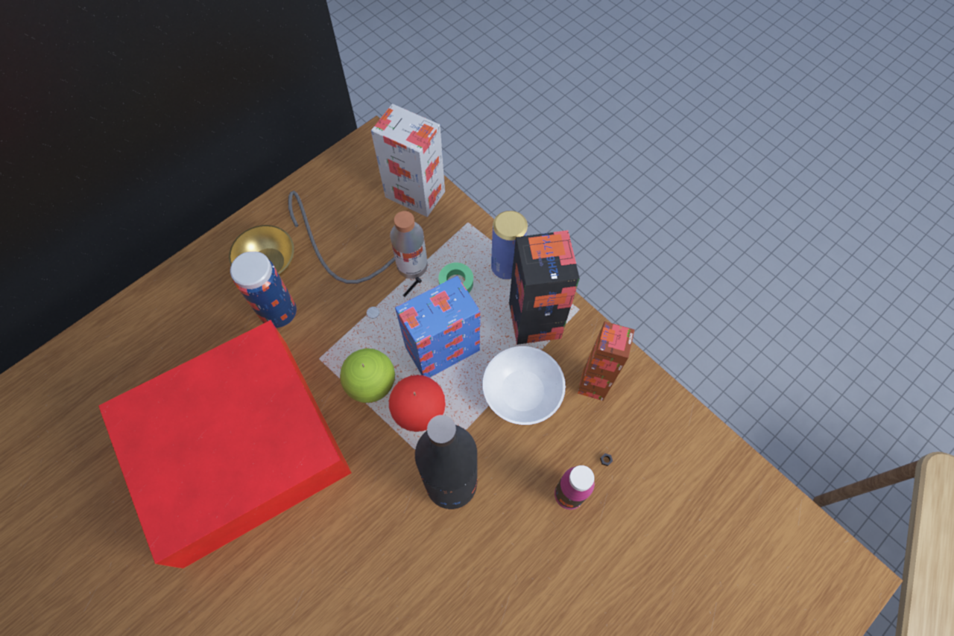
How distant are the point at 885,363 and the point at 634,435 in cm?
121.6

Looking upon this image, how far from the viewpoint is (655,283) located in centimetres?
190.7

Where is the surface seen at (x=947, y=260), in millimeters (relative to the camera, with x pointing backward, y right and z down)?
(-1941, 1410, -173)

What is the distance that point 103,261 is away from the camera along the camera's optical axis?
1156mm

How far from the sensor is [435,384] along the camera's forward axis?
0.95 m

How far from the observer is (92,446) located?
0.97 metres

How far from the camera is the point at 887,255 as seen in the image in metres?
1.95

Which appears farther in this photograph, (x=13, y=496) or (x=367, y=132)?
(x=367, y=132)

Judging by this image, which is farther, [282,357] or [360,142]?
[360,142]

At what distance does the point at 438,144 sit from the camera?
1.04 m

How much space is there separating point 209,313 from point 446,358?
40.7 centimetres

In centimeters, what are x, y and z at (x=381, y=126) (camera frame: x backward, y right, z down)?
(-100.6, -14.9, -29.8)

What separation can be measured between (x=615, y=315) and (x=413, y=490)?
3.515 ft

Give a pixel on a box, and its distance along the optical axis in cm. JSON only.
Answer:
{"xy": [440, 327], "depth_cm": 89.2}

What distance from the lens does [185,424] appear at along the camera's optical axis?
89.7 centimetres

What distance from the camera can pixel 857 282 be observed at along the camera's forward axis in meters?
1.91

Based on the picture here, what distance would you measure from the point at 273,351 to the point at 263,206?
0.34 m

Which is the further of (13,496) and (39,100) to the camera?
(13,496)
